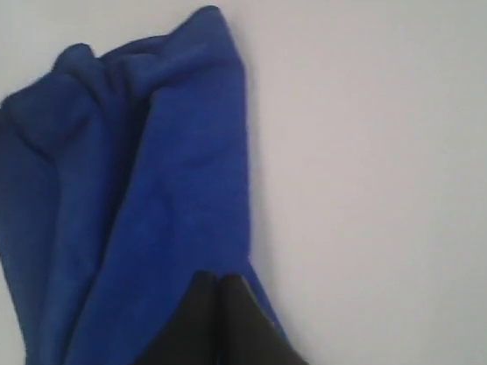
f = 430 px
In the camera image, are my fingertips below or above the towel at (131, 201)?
below
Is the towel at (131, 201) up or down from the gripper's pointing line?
down
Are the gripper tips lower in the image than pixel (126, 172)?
yes
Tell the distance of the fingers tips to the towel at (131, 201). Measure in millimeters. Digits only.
173
